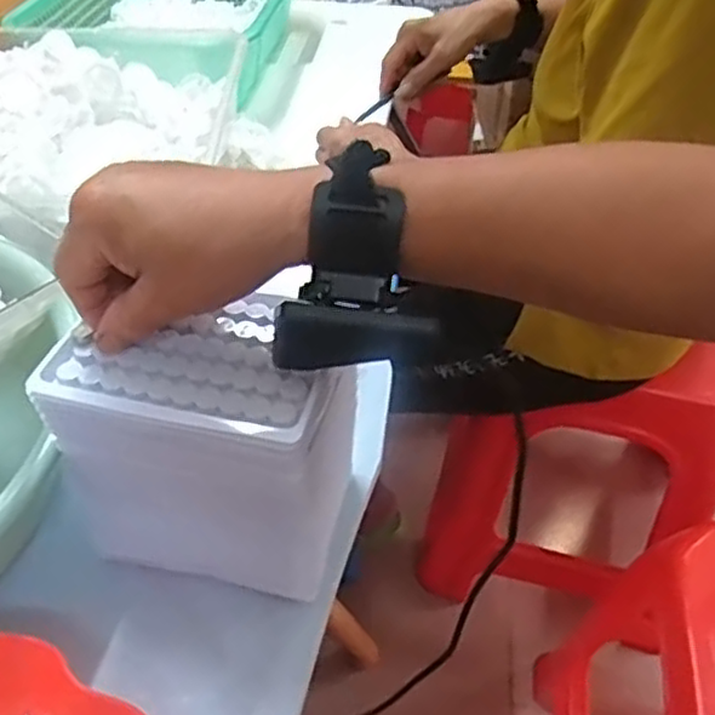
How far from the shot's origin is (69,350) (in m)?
0.356

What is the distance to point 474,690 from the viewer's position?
1.047 metres

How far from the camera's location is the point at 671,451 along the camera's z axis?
88.6 centimetres

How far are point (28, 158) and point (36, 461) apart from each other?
0.309 metres

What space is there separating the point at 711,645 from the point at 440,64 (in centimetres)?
63.2

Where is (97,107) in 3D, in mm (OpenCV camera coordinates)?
(-223, -215, 644)

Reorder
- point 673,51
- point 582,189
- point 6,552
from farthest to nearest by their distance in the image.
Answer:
1. point 673,51
2. point 6,552
3. point 582,189

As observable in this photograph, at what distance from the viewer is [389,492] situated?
123.5 centimetres

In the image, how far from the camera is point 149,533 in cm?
40.2

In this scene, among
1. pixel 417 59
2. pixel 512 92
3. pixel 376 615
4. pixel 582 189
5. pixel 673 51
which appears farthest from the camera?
pixel 376 615

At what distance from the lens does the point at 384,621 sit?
1.205m

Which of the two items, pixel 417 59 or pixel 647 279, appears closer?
pixel 647 279

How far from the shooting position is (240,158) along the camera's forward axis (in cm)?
77.0

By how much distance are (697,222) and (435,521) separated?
3.057ft

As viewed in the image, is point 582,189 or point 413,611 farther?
point 413,611

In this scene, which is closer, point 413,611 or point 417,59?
point 417,59

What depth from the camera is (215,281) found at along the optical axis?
307 millimetres

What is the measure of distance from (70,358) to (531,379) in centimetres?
52.4

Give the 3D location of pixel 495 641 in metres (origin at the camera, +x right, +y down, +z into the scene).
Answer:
(0.198, 0.409, 1.076)

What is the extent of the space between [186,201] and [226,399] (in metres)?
0.091

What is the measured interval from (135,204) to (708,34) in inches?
16.50

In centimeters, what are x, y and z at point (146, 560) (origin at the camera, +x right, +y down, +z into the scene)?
(-11.8, 11.3, 41.8)

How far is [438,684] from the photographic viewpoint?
1043 millimetres
